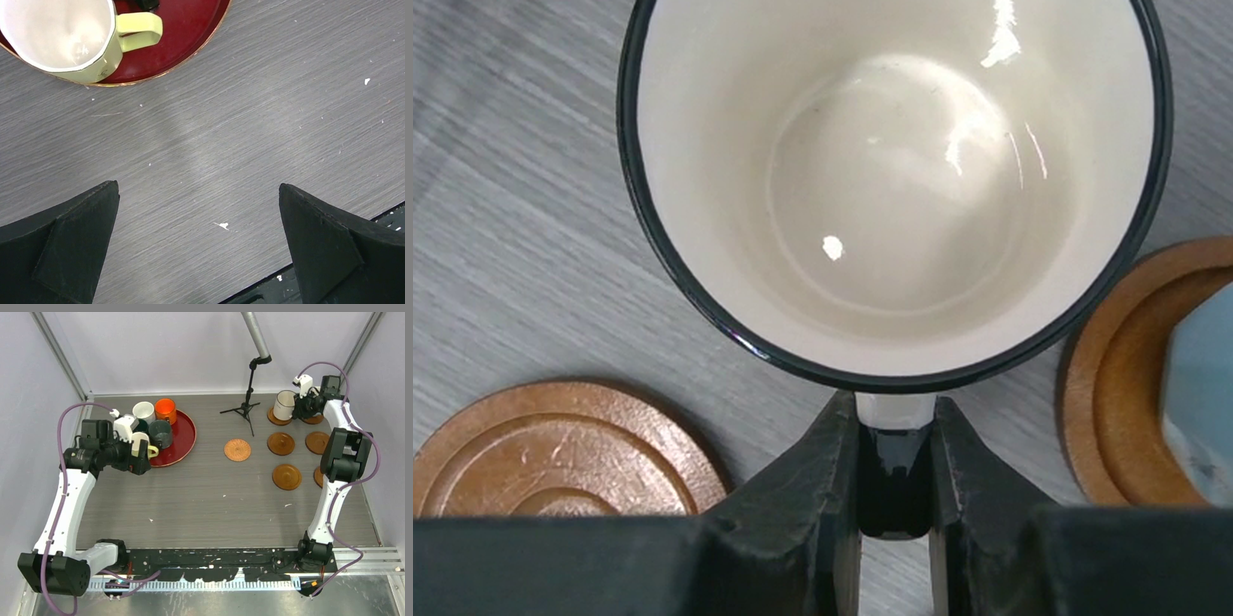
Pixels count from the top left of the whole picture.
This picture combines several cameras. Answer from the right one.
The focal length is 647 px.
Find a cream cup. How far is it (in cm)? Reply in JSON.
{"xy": [898, 159], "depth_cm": 12.5}
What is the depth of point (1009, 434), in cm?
21.8
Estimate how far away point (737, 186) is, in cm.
11.5
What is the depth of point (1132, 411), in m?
0.210
